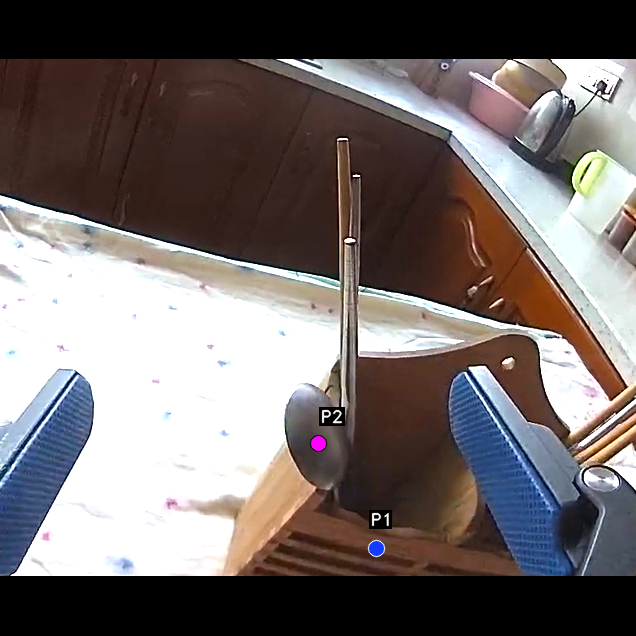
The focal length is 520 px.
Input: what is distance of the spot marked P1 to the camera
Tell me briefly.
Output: It's about 0.210 meters away.
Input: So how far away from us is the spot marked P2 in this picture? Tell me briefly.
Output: Around 0.157 meters.
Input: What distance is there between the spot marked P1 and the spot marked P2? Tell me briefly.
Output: 0.086 meters or so.
